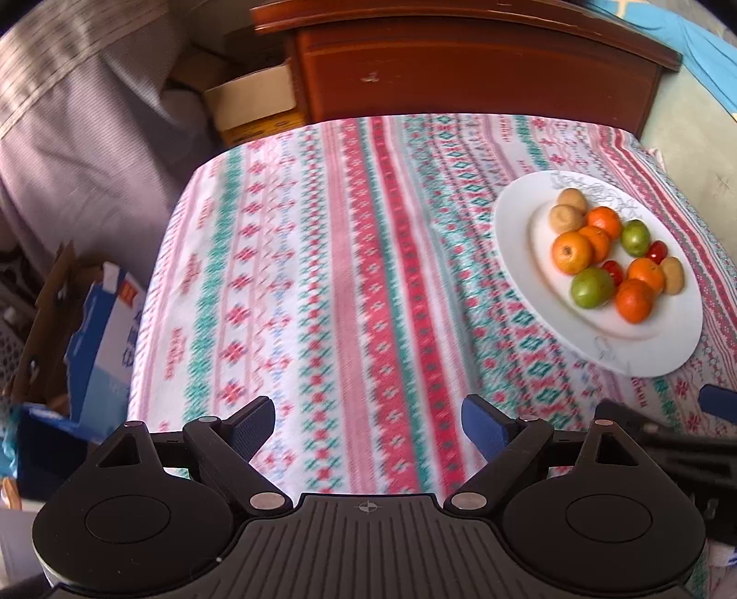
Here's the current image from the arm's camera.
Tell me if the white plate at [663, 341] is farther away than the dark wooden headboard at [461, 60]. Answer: no
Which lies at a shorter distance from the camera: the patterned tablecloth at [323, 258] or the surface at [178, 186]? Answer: The nearer one is the patterned tablecloth at [323, 258].
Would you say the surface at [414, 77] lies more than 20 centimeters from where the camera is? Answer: yes
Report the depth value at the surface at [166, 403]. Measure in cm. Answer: It's roughly 19.9 centimeters from the lens.
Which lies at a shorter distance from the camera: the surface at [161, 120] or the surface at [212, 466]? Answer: I'd say the surface at [212, 466].
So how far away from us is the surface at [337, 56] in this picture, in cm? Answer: Close to 25.6 centimeters.
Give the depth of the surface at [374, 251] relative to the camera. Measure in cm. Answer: It's roughly 24.9 centimeters from the lens.
